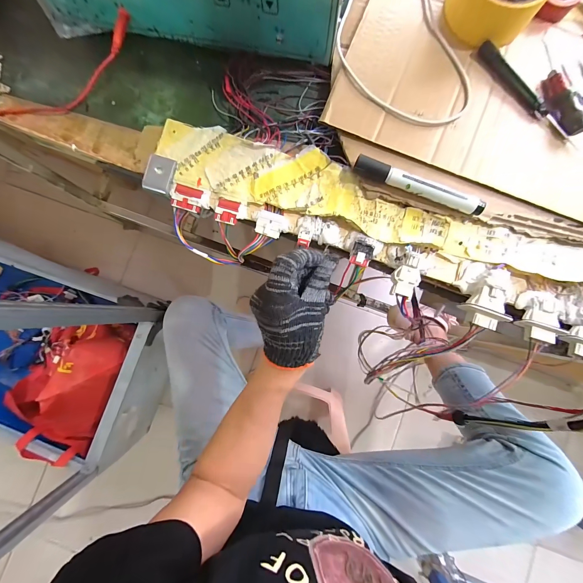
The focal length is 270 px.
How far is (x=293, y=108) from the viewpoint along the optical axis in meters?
0.318

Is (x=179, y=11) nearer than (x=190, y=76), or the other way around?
(x=179, y=11)

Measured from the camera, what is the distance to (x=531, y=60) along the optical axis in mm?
294

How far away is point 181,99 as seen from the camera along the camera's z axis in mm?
321

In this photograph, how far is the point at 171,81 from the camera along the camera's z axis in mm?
321

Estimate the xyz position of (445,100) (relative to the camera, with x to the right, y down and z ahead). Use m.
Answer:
(0.163, -0.202, 0.288)

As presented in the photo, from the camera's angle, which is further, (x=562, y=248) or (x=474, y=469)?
(x=474, y=469)

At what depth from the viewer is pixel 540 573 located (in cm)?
96.2

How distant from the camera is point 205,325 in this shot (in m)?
0.594

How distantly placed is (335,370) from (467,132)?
0.939m

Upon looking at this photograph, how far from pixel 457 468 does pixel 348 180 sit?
0.503 metres

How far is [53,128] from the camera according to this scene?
12.72 inches

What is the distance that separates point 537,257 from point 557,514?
0.403 metres

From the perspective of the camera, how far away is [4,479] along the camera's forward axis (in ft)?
3.363

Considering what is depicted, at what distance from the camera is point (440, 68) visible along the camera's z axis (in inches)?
11.47

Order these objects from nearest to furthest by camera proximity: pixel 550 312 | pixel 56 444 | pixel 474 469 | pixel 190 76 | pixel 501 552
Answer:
pixel 550 312 < pixel 190 76 < pixel 474 469 < pixel 56 444 < pixel 501 552

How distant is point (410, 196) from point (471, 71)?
15.4cm

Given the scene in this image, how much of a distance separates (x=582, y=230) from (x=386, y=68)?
0.263 metres

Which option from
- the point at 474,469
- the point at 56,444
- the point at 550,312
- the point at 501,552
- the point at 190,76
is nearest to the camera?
the point at 550,312

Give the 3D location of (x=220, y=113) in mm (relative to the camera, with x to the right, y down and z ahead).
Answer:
(-84, -209, 320)

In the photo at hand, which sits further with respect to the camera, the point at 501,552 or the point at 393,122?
the point at 501,552

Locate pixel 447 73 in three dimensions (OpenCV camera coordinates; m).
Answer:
(0.167, -0.233, 0.291)

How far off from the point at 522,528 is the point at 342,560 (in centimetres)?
36.5
